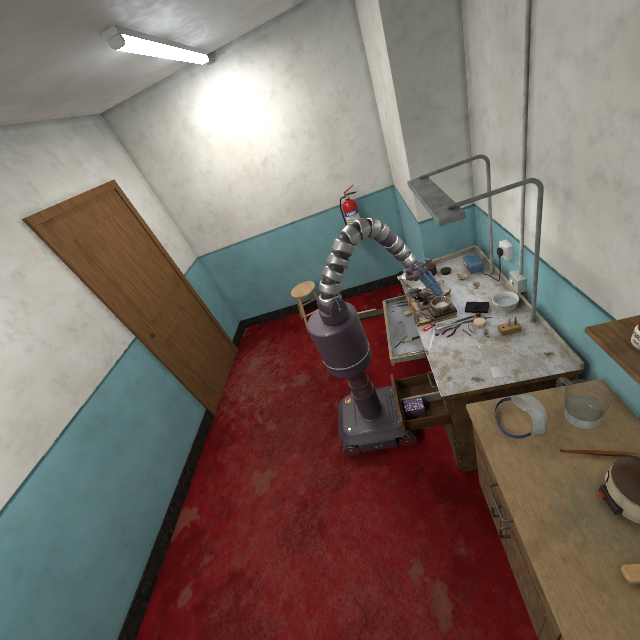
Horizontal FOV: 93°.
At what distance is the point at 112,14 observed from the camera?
1219mm

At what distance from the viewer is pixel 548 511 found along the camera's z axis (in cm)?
94.4

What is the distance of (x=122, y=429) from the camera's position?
205.9cm

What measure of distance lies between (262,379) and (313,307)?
115.1 centimetres

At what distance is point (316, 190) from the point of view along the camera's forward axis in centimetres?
297.4

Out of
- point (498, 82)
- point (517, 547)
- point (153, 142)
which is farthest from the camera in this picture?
point (153, 142)

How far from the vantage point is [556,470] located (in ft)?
3.330

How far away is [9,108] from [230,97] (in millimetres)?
1477

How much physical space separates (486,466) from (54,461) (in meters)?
2.183

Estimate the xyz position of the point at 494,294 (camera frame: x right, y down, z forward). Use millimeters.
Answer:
(1004, -147, 1743)

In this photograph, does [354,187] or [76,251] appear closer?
[76,251]

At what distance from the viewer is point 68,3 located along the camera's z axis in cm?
103.1

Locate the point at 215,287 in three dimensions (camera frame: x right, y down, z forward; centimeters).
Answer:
(-125.9, -39.2, 365.2)

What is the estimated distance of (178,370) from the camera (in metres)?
2.661

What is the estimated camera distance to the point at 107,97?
2276 millimetres

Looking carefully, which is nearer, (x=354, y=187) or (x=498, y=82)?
(x=498, y=82)

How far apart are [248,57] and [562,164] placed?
8.045ft

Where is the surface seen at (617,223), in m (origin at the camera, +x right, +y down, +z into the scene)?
(0.889, -0.288, 0.905)

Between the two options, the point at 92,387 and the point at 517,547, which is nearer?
the point at 517,547

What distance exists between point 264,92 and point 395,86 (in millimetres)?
1363

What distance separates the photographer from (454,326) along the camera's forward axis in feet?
5.467

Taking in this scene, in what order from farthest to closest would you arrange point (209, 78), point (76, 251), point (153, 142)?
1. point (153, 142)
2. point (209, 78)
3. point (76, 251)

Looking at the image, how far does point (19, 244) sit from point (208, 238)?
1.696 m
